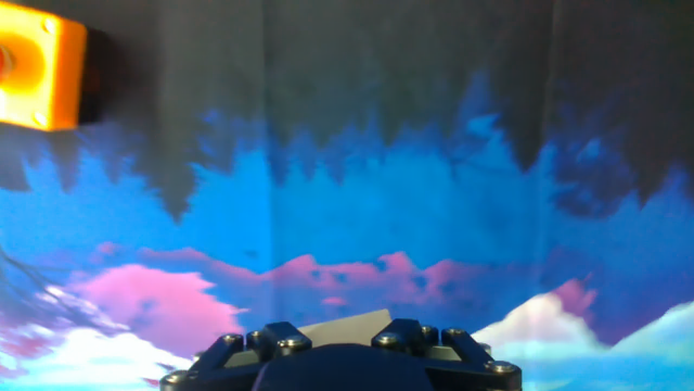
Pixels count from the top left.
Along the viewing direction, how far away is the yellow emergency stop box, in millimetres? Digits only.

314

